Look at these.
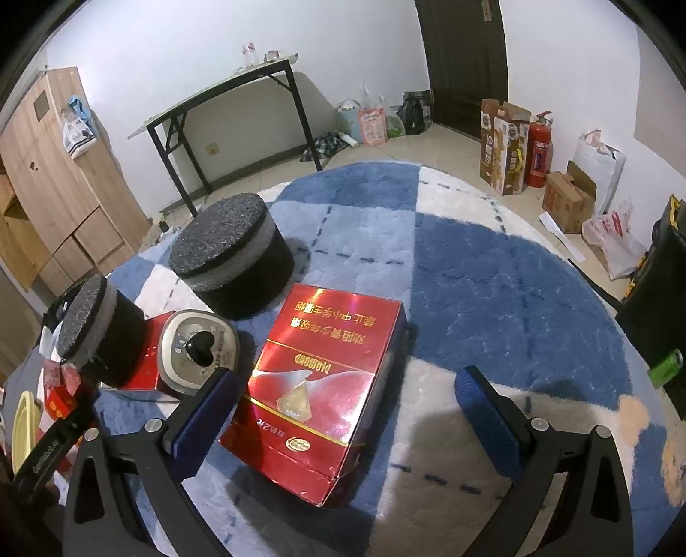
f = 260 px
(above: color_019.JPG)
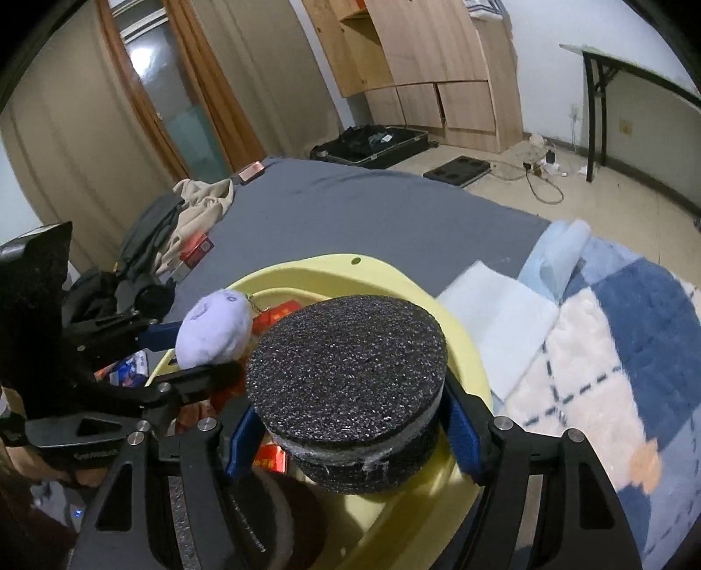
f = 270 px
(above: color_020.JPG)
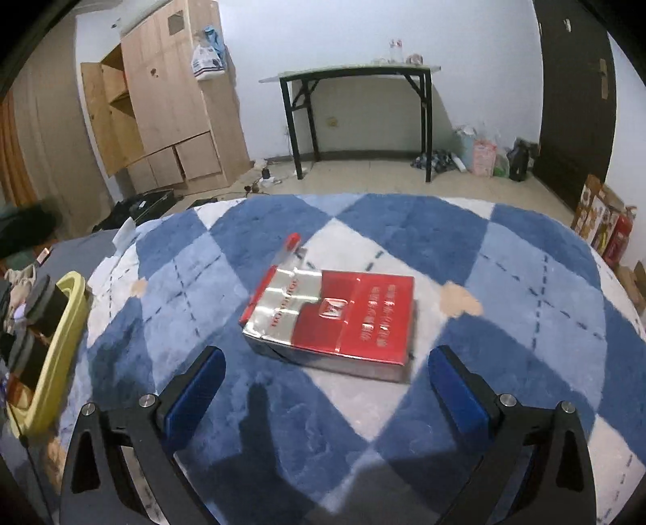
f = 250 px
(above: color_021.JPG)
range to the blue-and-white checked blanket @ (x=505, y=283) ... 16.2 cm
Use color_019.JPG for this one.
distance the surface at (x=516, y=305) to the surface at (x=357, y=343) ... 9.8 cm
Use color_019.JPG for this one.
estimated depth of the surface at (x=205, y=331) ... 14.0 cm
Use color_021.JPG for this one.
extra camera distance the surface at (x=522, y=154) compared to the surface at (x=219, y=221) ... 99.9 cm
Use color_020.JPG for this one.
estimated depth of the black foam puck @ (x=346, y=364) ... 8.4 cm
